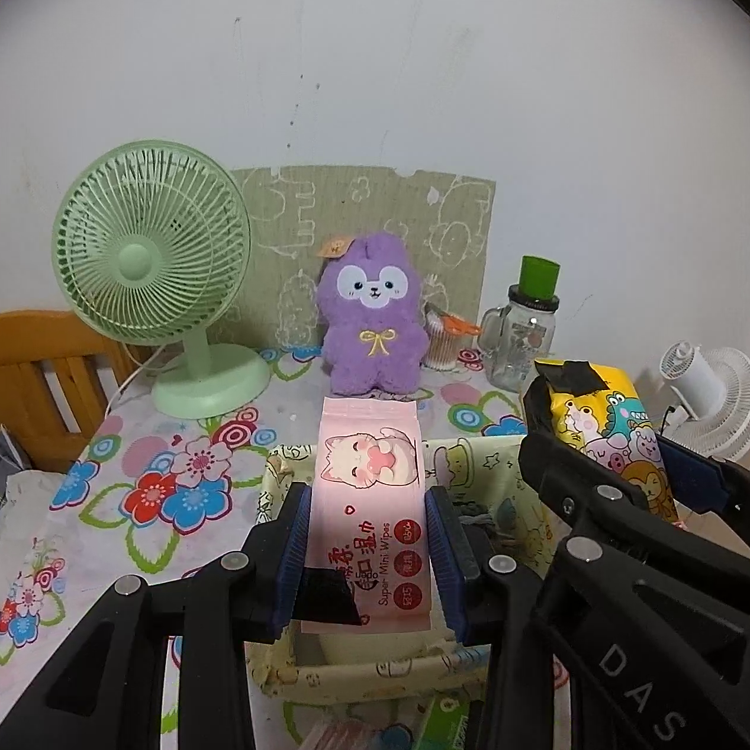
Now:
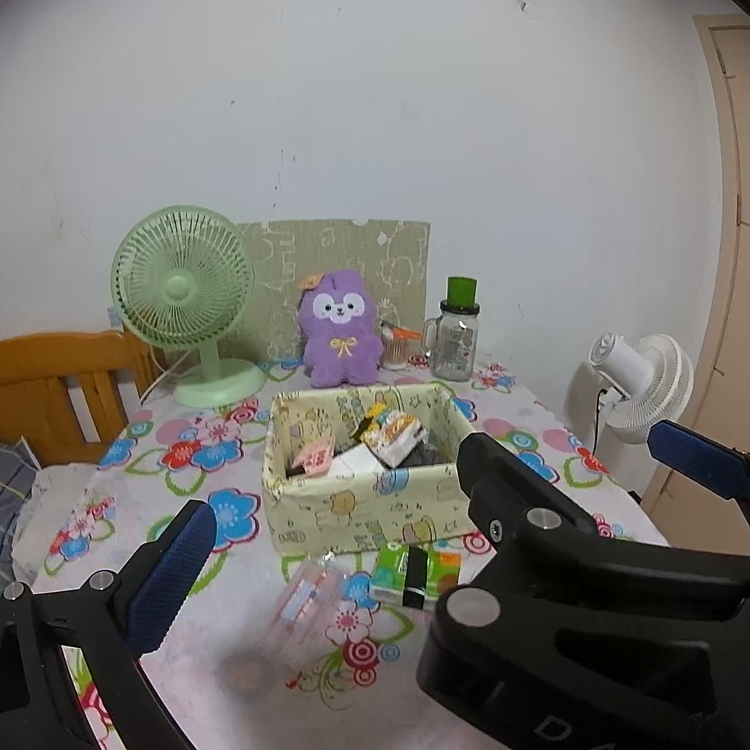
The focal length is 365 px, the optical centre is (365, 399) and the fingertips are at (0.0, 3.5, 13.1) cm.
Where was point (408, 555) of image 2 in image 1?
[467, 719]
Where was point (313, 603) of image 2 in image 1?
out of view
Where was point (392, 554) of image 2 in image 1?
[445, 718]
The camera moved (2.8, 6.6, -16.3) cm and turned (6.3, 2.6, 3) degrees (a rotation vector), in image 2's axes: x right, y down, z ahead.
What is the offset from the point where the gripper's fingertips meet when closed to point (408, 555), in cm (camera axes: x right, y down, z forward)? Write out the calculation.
Match in image 1: (467, 719)
Lens distortion: too large to triangulate
Depth ≈ 29.2 cm
Right of the camera ≈ 3.8 cm
Down from the camera ≈ 13.4 cm
From the fingertips = (right, down, depth) - fingertips = (3.8, 13.4, 29.2) - (0.0, 3.5, 13.1) = (3.8, 9.9, 16.1) cm
Between the fingers? no
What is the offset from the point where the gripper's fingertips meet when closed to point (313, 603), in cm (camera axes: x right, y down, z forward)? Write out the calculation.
Match in image 1: out of view, so can't triangulate
Depth ≈ 25.4 cm
Right of the camera ≈ -4.1 cm
Down from the camera ≈ 16.1 cm
From the fingertips = (right, down, depth) - fingertips = (-4.1, 16.1, 25.4) - (0.0, 3.5, 13.1) = (-4.1, 12.6, 12.3) cm
Between the fingers? no
